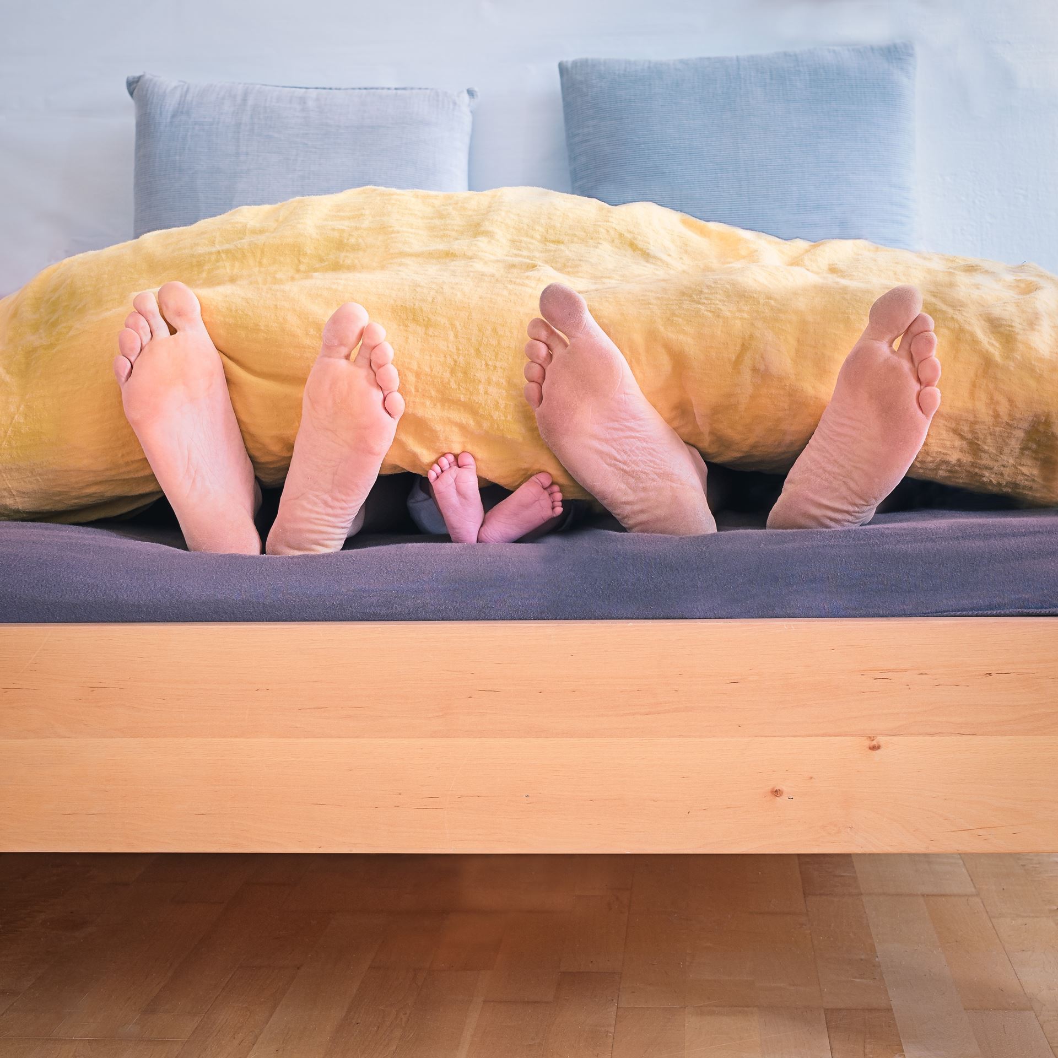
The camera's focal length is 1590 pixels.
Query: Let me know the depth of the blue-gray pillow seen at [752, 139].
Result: 2.63m.
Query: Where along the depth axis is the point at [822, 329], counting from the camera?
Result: 1.66m.
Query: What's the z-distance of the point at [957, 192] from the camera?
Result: 2.92m.
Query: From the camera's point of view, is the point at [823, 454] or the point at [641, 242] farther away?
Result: The point at [641, 242].
